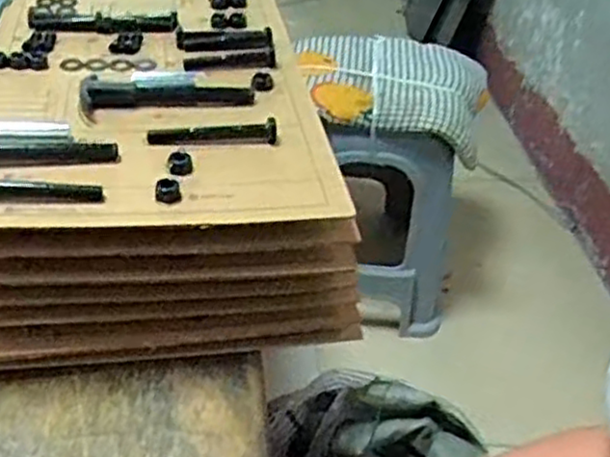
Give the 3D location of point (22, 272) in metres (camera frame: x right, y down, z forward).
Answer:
(-0.178, 0.028, 0.440)

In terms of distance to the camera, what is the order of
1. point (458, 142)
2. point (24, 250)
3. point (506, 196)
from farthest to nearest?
point (506, 196) > point (458, 142) > point (24, 250)

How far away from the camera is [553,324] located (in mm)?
1807

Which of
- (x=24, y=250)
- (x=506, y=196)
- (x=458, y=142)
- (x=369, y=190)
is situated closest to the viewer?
(x=24, y=250)

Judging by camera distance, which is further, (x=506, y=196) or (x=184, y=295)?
(x=506, y=196)

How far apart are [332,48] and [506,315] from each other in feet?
2.45

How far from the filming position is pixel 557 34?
2265 mm

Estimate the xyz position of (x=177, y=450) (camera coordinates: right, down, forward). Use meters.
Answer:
(-0.080, 0.140, 0.452)

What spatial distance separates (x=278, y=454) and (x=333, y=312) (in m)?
0.68

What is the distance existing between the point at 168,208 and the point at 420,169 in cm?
99.4

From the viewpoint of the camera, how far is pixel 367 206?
197.4 centimetres

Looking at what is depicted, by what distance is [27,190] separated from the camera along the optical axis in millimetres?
436

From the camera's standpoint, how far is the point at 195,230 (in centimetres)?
43.9

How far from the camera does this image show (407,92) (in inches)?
55.64

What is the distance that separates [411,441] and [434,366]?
50.5cm

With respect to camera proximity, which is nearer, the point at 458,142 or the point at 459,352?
the point at 458,142

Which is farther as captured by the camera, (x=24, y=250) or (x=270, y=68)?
(x=270, y=68)

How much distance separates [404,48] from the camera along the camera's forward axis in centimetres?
153.1

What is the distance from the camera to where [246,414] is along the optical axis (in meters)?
0.48

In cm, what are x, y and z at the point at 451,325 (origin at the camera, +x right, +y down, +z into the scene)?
(31.9, 21.6, 169.4)

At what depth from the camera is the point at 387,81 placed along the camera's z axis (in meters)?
1.43

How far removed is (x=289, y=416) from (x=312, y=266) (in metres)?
0.73

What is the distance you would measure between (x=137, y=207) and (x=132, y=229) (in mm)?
18
